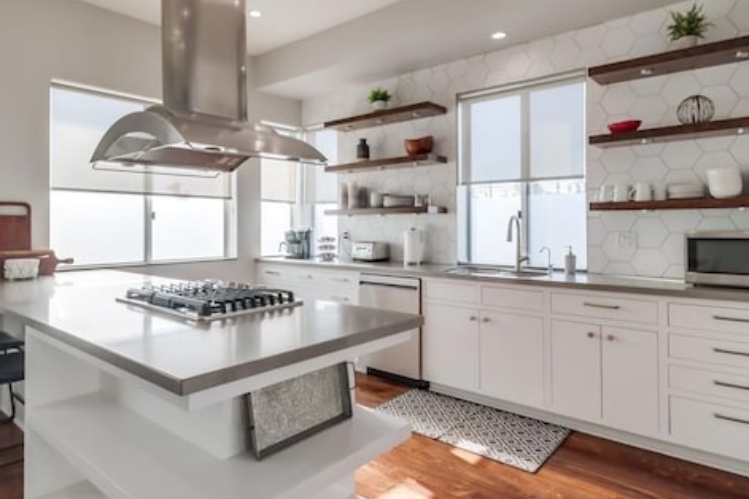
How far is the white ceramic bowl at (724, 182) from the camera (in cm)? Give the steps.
Opposite edges: (706, 182), (742, 182)
Actual size ~ 20.0 cm
Apparent size = 742 - 706 = 36 px
Focal length ~ 480 px
Distance = focal length * actual size / apparent size = 480 * 20.0 / 36 = 266.7 cm
